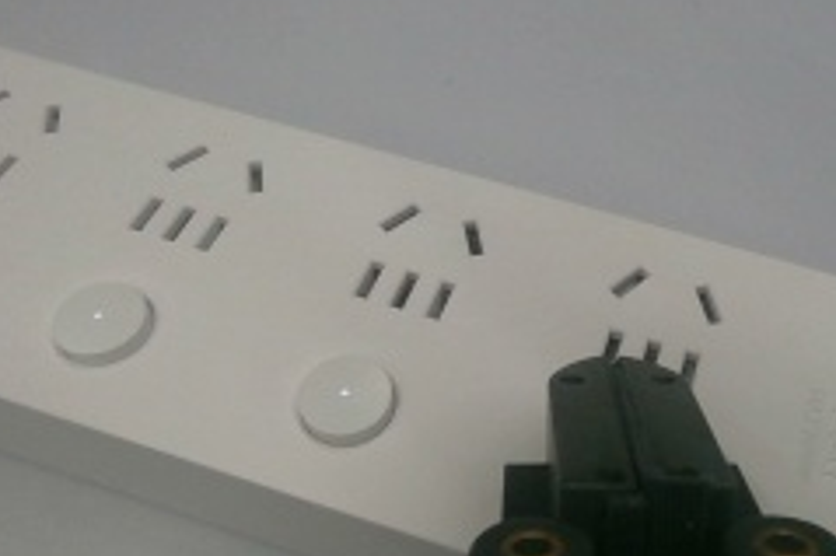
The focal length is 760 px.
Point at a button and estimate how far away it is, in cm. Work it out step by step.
Pixel: (344, 400)
Opposite edges: (299, 402), (393, 402)
Span in pixels = 393 - 299 = 94 px
True span ≈ 1.4 cm
Depth = focal length · true span / span in pixels = 760 · 1.4 / 94 = 11.3 cm
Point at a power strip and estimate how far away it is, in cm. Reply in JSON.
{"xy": [253, 316], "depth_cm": 12.1}
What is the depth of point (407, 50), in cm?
20.3
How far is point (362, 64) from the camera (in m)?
0.199
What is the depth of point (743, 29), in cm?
21.3
